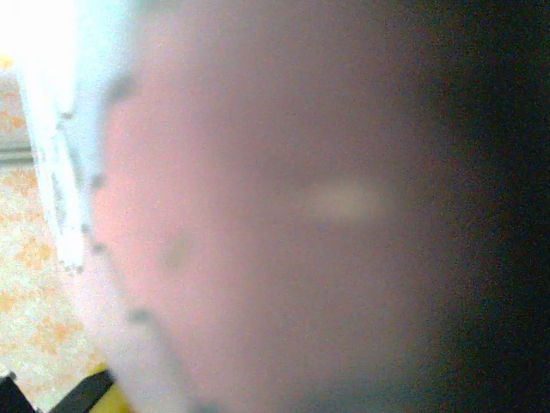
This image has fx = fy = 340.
The camera is separated from the surface at column 40, row 225 by 0.60 meters.
Measured point to point, the surface at column 66, row 391 and the surface at column 55, row 353 are 0.06 meters apart.
The surface at column 0, row 228 lies at a distance from the surface at column 28, row 212 of about 0.05 meters.
The depth of the surface at column 19, row 282 is 0.55 meters.
